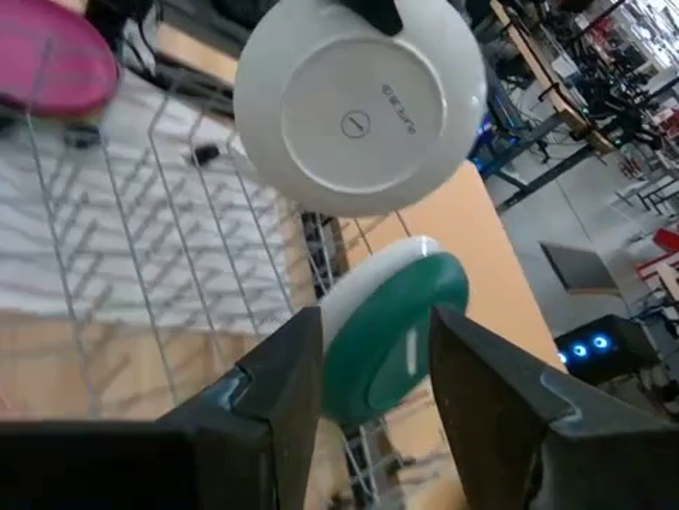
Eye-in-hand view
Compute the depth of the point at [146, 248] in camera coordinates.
0.574 m

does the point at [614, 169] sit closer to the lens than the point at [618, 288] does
No

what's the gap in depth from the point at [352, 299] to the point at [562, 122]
2.314 m

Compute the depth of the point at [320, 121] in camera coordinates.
0.383 m

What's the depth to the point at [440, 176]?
0.421 m

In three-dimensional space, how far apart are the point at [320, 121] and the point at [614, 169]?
6.321 m

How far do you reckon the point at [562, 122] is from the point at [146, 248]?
2.831 m

